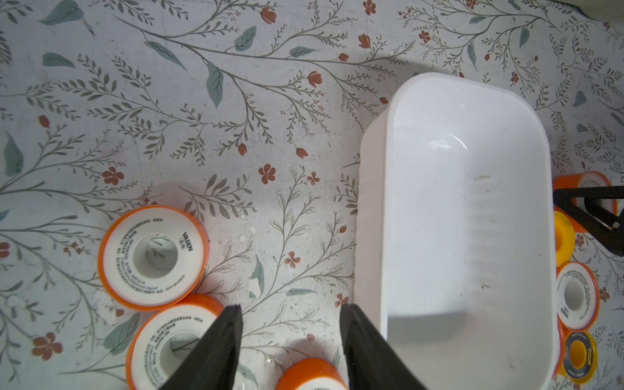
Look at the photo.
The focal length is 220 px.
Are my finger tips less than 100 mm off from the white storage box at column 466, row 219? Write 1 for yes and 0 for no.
0

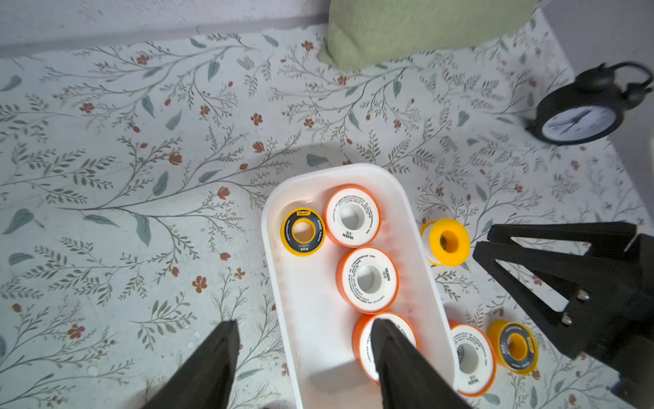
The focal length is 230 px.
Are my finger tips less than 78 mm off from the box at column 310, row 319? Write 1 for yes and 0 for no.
0

